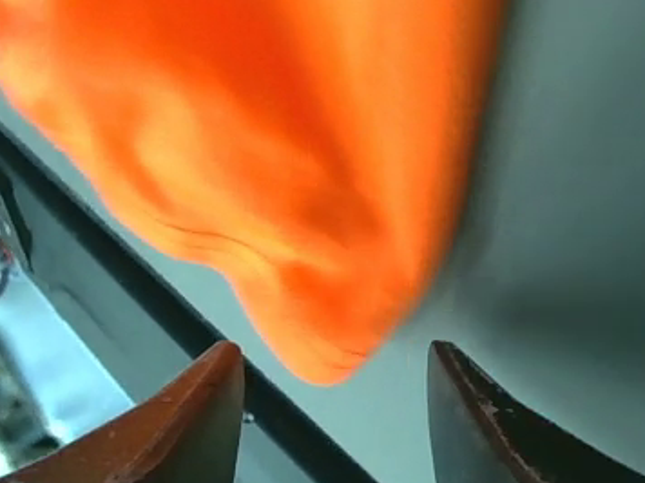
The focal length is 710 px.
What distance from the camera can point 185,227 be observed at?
0.637 ft

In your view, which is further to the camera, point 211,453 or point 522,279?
point 522,279

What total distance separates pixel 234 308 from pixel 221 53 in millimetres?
119

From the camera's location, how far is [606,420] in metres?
0.132

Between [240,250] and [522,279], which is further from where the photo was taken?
[240,250]

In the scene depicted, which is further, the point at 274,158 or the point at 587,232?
the point at 274,158

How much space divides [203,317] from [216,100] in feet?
0.528

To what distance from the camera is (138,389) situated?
410 millimetres

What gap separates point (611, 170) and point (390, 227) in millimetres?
49

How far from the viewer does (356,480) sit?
255 mm

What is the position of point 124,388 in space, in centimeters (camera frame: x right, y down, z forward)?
(-12.1, 9.0, 43.6)

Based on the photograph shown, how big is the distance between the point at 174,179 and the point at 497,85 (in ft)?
0.313

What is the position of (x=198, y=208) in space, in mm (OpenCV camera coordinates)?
(-31, -8, 181)

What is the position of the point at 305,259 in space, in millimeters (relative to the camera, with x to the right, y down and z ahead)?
(-4, 4, 160)

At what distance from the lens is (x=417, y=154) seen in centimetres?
12.7

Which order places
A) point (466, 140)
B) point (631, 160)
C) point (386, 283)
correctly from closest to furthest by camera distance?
point (631, 160) → point (466, 140) → point (386, 283)

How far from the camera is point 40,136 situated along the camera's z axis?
339 millimetres

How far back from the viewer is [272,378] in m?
0.257

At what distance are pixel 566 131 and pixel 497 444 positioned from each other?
0.163 ft

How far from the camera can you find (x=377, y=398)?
202 mm

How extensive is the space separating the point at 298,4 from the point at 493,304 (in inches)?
2.76

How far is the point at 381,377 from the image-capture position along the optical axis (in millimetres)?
194

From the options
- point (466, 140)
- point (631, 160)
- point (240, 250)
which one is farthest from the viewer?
point (240, 250)
